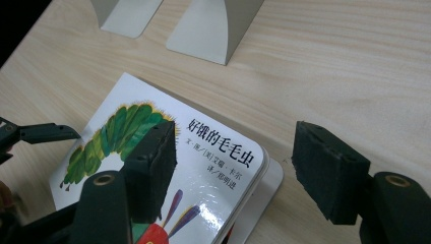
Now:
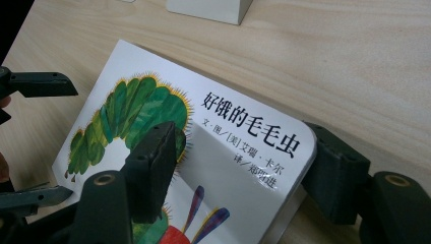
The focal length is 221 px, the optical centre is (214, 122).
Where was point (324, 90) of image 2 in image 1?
[287, 116]
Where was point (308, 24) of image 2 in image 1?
[275, 69]
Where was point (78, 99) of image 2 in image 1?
[82, 119]
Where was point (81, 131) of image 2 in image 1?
[81, 147]
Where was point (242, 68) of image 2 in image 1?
[228, 98]
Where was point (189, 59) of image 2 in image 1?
[185, 88]
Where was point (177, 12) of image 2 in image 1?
[175, 51]
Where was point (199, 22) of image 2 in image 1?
[194, 60]
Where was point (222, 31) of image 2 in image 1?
[212, 68]
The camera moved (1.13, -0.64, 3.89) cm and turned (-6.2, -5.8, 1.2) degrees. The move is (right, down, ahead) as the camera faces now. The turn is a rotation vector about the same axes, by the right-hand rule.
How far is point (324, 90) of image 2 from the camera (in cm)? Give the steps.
Same point in image 1: (287, 116)
Lens distortion: small
Corrected for the turn = (287, 116) rotated by (6.2, 5.8, -1.2) degrees = (313, 89)
Disparity in x = 313 − 324 = -11 px
Pixels from centre = 313 − 214 = 99 px
Depth = (focal length × move right − pixels from centre × move ahead) ÷ disparity = (221 × 1.13 − 99 × 3.89) ÷ (-11) = (249.73 − 385.11) ÷ (-11) = -135.38 ÷ (-11) = 12.3 cm
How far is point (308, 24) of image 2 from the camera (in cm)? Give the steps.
Same point in image 1: (275, 69)
Lens distortion: small
Corrected for the turn = (275, 69) rotated by (6.2, 5.8, -1.2) degrees = (301, 39)
Disparity in y = 39 − 24 = 15 px
Pixels from centre = 39 − 122 = -83 px
Depth = (focal length × move down − pixels from centre × move ahead) ÷ disparity = (221 × (-0.64) − (-83) × 3.89) ÷ 15 = (-141.44 − (-322.87)) ÷ 15 = 181.43 ÷ 15 = 12.1 cm
